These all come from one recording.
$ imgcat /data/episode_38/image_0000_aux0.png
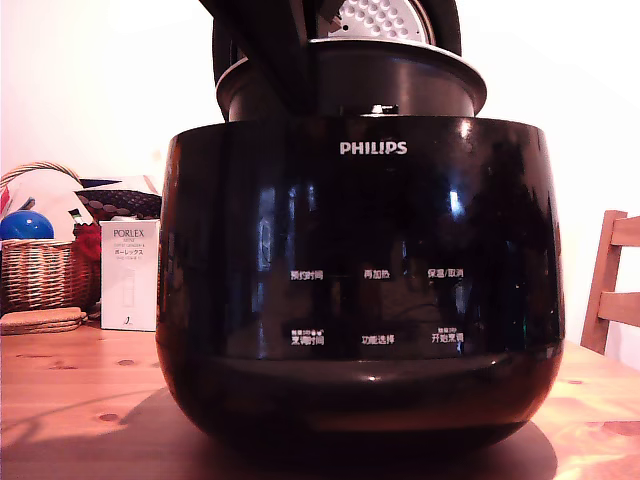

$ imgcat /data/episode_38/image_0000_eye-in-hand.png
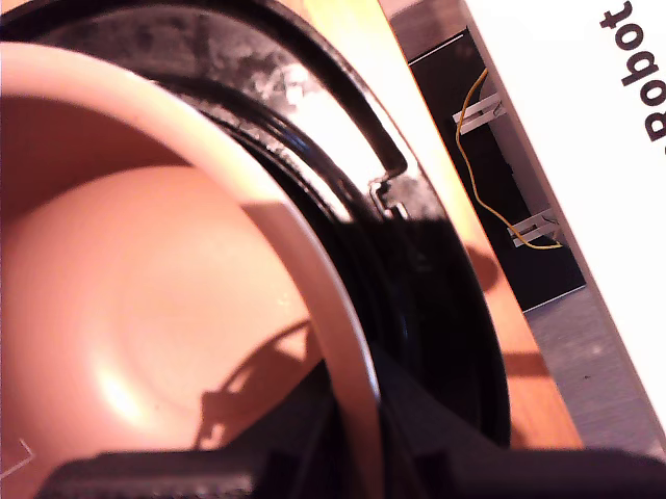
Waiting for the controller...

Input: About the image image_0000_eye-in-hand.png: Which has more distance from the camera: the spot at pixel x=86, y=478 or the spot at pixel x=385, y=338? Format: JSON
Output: {"estimate": "spot at pixel x=385, y=338"}
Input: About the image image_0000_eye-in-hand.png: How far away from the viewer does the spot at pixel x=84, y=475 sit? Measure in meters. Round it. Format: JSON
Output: {"estimate_m": 0.06}
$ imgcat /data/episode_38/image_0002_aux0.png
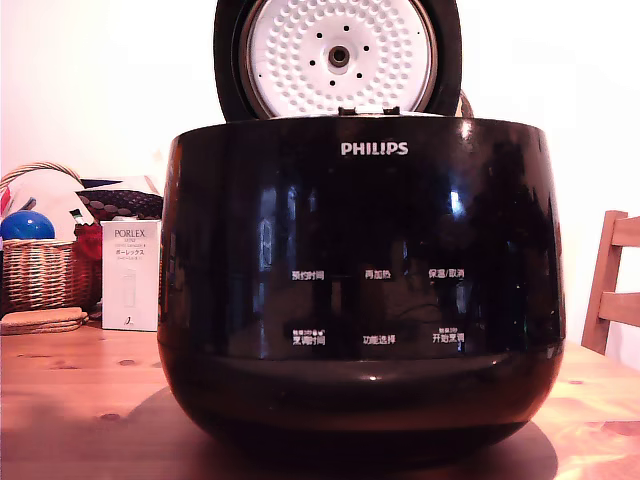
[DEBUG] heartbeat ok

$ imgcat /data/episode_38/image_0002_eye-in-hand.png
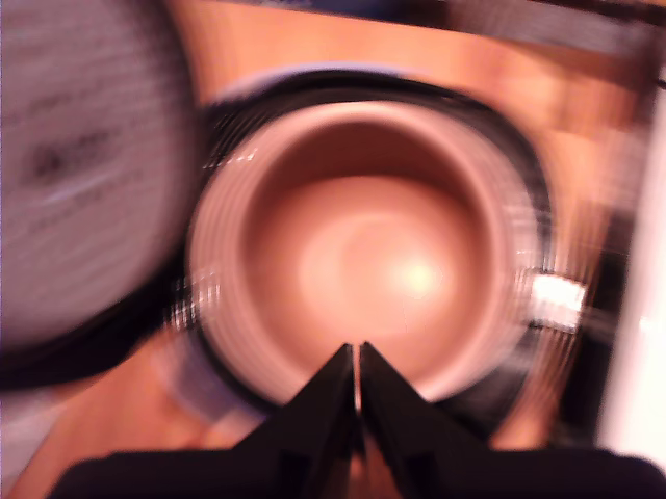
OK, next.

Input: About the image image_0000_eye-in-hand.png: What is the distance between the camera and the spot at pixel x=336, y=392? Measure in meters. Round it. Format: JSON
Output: {"estimate_m": 0.10}
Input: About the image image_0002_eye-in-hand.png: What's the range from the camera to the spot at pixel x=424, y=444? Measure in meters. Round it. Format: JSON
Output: {"estimate_m": 0.08}
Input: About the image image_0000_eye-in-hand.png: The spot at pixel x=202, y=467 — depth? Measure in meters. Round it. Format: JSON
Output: {"estimate_m": 0.06}
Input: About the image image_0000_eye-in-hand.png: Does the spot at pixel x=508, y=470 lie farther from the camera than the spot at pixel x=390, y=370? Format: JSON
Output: {"estimate": false}
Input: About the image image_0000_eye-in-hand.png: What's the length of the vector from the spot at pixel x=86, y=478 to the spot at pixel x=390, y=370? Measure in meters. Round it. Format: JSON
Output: {"estimate_m": 0.07}
